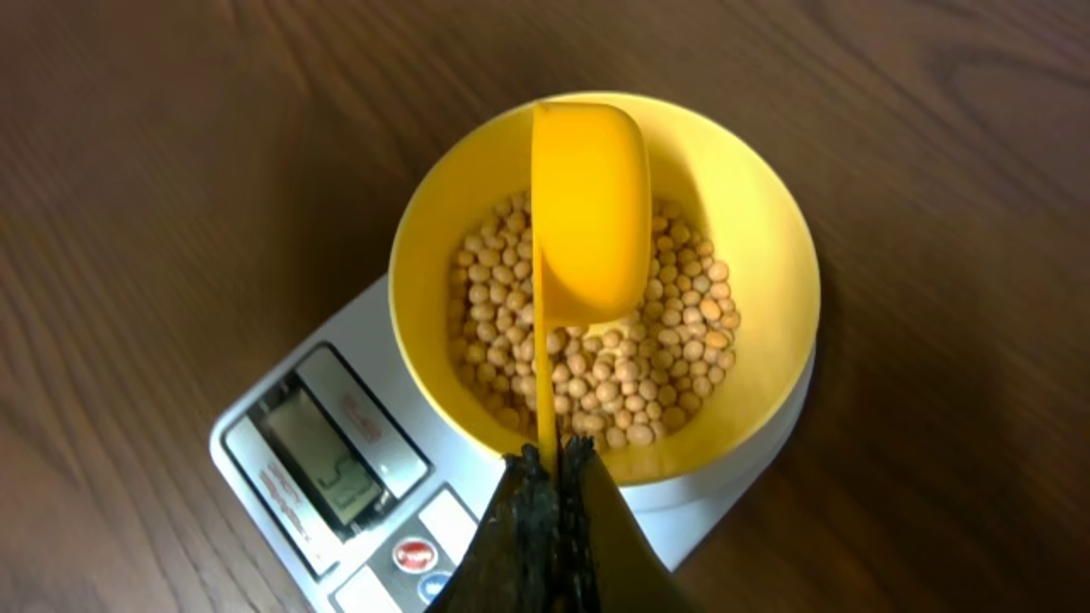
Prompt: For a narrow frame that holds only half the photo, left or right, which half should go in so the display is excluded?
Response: Right

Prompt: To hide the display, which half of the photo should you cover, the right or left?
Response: Left

